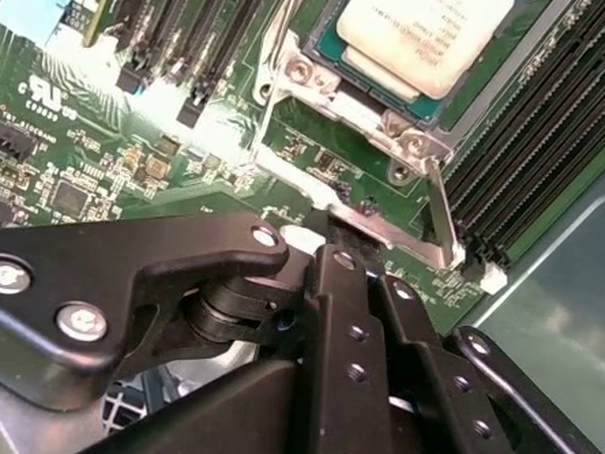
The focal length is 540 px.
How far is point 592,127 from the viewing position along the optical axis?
19.0cm

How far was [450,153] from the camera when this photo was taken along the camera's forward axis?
192 millimetres

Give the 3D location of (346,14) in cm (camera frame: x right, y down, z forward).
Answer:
(1.3, -6.4, 16.7)

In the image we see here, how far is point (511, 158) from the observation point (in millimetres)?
192

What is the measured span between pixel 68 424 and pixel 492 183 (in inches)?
6.64

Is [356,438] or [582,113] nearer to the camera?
[356,438]

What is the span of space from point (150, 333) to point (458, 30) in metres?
0.131

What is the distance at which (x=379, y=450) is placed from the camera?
68 mm

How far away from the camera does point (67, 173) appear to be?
0.200 meters

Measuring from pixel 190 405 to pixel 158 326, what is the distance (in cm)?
3.6

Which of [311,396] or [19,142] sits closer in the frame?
[311,396]

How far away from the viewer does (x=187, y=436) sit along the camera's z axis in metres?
0.064

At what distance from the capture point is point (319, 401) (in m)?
0.072

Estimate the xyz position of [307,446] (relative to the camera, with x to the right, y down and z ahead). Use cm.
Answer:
(0.1, 2.7, 6.5)

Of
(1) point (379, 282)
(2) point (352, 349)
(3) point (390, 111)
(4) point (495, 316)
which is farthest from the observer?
(4) point (495, 316)

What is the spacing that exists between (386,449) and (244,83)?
14.2cm

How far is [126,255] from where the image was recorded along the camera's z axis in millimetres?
86

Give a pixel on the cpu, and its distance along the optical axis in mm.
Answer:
[442,7], 166 mm
